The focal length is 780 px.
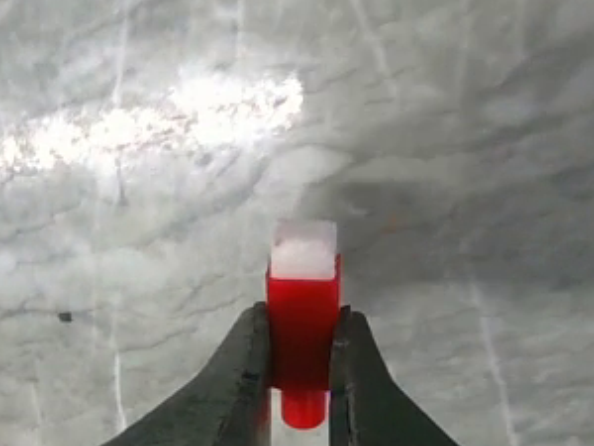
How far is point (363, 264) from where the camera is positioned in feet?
0.534

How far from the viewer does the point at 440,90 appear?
0.468 feet

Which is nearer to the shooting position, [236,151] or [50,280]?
[236,151]

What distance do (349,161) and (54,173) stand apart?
0.062 metres

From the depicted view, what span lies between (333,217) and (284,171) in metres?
0.014

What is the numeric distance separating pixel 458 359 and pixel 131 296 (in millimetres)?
74

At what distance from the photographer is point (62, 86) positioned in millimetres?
156

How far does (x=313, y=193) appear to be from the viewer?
6.18 inches

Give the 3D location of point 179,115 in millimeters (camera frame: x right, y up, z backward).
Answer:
(-23, 21, -154)

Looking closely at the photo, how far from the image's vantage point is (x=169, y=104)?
154 mm

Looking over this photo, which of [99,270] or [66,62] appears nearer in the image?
[66,62]

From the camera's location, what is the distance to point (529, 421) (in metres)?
0.174

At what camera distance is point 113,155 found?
16.1 cm

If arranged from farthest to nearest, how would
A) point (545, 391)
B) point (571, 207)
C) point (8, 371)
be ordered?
point (8, 371) → point (545, 391) → point (571, 207)

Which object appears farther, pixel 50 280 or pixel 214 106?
pixel 50 280

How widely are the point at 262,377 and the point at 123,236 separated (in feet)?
0.234

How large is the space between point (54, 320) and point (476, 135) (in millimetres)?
106

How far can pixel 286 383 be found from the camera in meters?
0.140

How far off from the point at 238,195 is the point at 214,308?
1.15 inches

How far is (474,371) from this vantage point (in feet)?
0.560

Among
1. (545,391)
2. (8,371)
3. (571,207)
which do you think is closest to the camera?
(571,207)

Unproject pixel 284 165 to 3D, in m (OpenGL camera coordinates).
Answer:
(-0.002, 0.011, -0.155)

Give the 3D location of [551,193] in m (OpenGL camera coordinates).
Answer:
(0.049, 0.006, -0.148)
